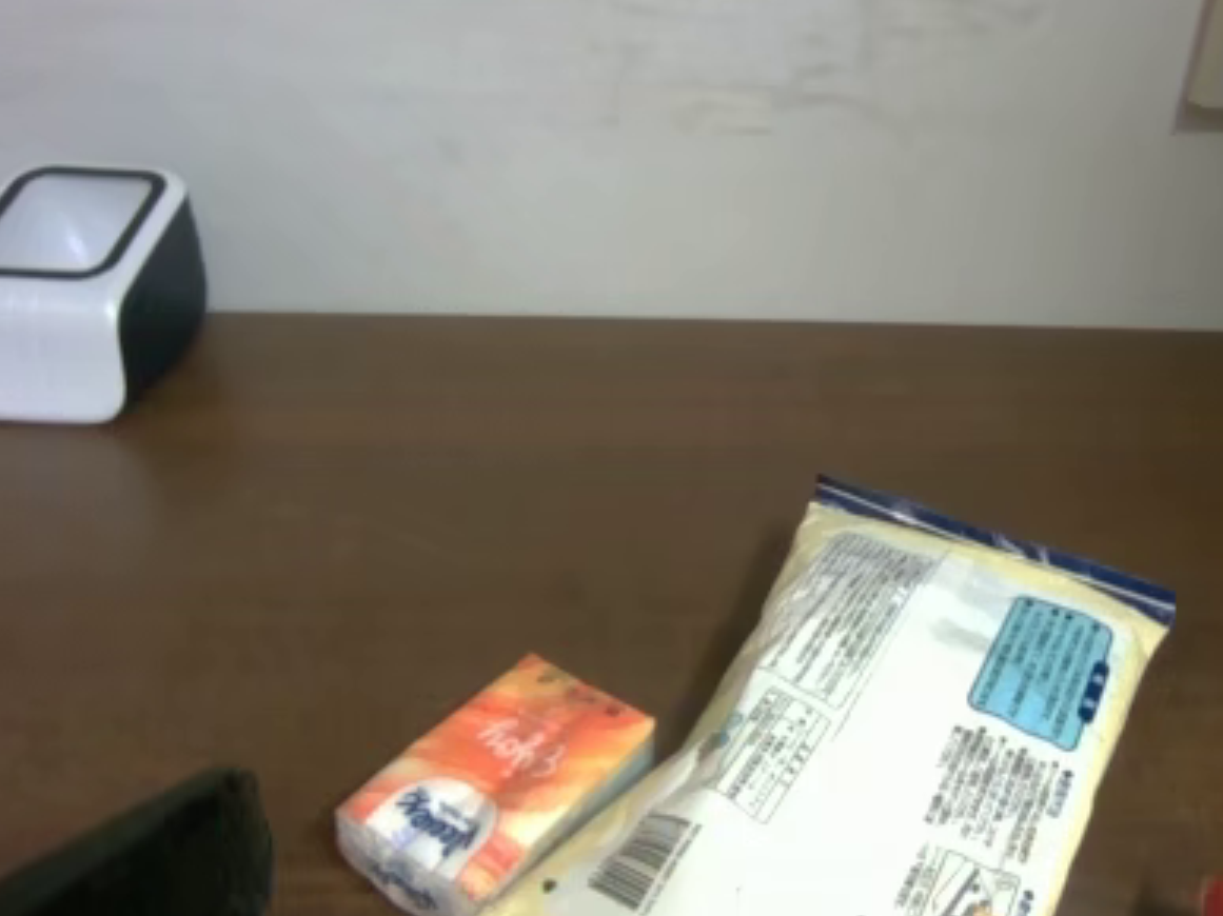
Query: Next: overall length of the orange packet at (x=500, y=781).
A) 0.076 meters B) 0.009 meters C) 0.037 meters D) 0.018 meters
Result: A)
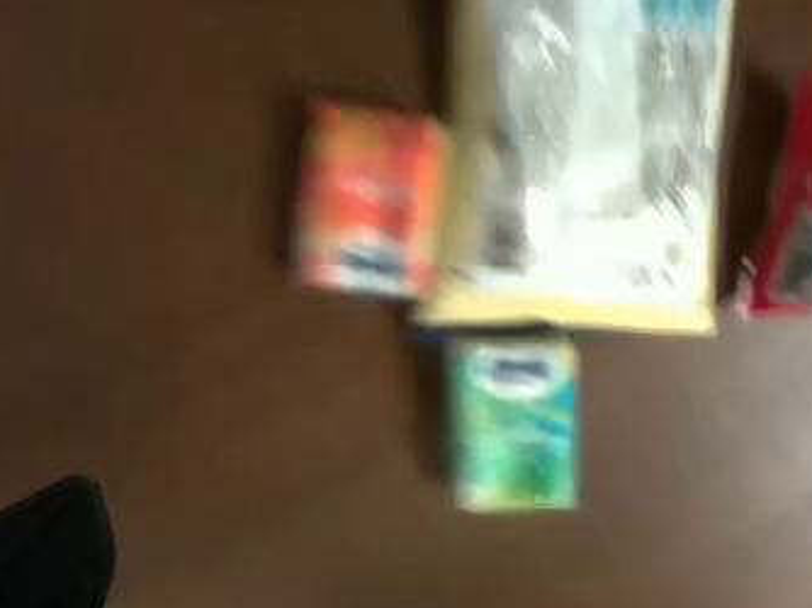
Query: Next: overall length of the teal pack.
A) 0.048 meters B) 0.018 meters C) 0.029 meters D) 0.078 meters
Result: D)
